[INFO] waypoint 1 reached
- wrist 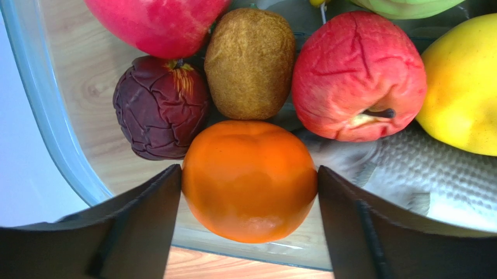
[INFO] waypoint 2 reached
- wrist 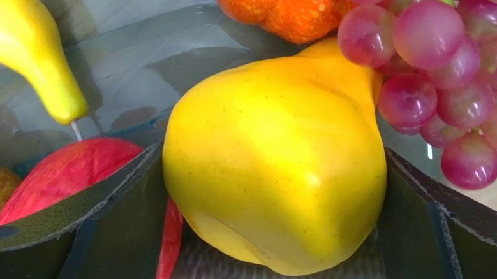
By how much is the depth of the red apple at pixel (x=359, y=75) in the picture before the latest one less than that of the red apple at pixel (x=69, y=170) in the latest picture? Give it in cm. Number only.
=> 3.5
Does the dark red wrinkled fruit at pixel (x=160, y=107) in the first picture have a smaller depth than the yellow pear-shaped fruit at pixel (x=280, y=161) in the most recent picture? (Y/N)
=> N
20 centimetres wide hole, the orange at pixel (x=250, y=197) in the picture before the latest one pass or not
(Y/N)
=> Y
